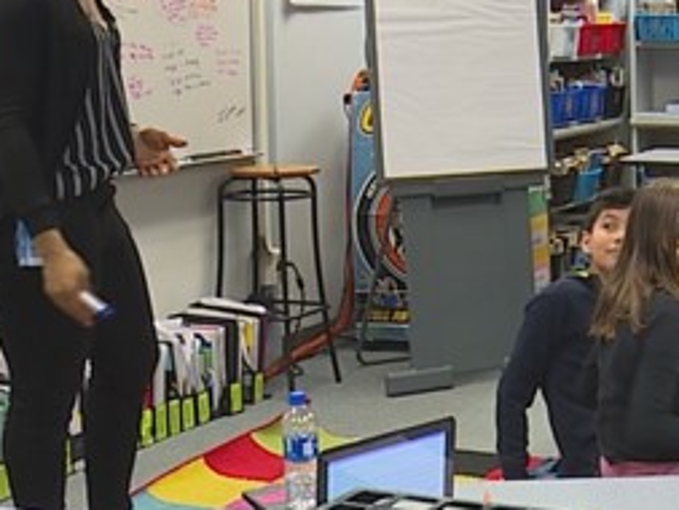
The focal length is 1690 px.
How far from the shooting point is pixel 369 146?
21.2 ft

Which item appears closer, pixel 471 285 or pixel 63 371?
pixel 63 371

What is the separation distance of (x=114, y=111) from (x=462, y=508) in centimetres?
152

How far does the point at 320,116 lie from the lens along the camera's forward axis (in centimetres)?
651

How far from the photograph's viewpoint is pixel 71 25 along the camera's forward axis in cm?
287

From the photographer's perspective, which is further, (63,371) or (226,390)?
(226,390)

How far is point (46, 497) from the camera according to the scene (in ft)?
9.57

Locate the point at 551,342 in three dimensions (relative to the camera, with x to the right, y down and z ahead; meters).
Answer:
(0.44, 0.18, 3.47)

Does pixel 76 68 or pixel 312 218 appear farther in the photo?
pixel 312 218

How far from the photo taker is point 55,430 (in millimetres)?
2898

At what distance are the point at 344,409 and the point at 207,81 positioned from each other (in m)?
1.19

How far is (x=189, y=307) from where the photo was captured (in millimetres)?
5890

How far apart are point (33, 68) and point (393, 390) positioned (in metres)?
3.07

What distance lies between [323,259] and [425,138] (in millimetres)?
945

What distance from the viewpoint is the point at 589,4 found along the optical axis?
8.11 metres

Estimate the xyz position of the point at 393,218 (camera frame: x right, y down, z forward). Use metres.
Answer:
(0.21, -0.14, 6.43)

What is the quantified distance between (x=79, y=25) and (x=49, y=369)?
577mm

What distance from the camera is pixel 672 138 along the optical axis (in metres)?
8.74

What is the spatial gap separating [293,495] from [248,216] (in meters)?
3.88

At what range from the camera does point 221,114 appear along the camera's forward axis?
19.2 feet

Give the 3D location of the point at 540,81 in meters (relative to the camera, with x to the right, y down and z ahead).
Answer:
(0.74, -0.64, 6.16)
